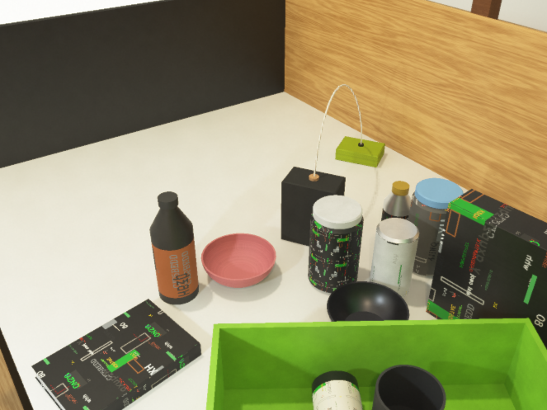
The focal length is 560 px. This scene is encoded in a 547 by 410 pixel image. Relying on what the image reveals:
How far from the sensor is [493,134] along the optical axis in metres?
1.093

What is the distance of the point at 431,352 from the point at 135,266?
52.1 cm

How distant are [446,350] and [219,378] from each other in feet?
0.972

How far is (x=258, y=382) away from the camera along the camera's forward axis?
2.469ft

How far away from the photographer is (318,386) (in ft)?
2.311

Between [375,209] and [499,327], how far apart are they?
1.488 ft

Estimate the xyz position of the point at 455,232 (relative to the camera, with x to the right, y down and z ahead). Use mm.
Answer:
(254, 38, 783)

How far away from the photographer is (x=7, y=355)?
1506 mm

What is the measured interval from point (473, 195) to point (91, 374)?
58.1 cm

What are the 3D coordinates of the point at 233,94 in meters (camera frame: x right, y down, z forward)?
(-0.111, -0.305, 1.543)

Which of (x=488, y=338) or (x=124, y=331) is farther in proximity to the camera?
(x=124, y=331)

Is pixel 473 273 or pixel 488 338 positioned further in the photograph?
pixel 473 273

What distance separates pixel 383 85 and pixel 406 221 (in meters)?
0.519

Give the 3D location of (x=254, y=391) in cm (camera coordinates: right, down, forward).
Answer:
(-2.6, 25.2, 75.7)

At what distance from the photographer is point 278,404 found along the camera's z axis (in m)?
0.739

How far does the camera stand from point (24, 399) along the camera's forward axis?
1608 millimetres

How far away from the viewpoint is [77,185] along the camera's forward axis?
47.46 inches

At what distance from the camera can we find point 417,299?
0.912 metres

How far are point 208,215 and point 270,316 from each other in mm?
304

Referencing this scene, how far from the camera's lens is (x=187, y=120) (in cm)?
147.7
